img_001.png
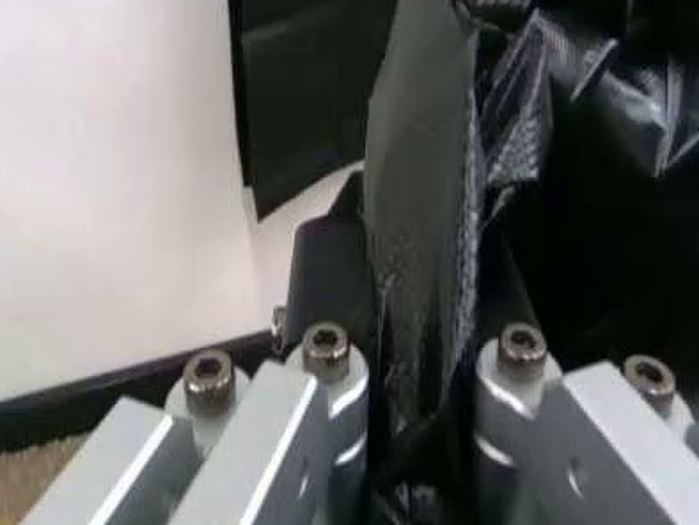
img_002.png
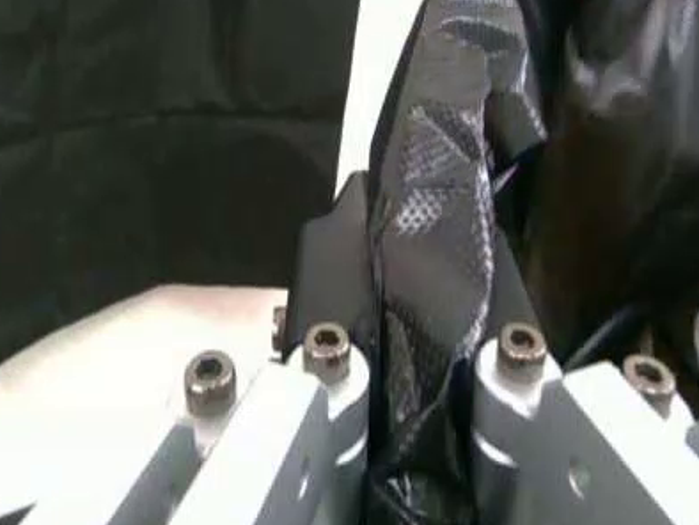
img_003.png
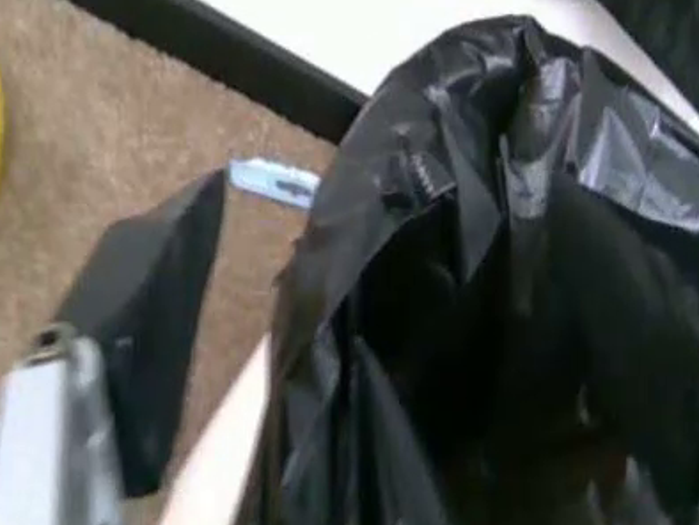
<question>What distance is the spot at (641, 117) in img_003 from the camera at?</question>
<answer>22.9 cm</answer>
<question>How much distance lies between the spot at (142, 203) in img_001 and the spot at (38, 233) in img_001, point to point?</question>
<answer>8.0 cm</answer>
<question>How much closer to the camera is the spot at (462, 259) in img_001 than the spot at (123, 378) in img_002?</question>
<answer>40.4 cm</answer>
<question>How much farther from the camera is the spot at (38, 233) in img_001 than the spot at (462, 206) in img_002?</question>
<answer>33.7 cm</answer>
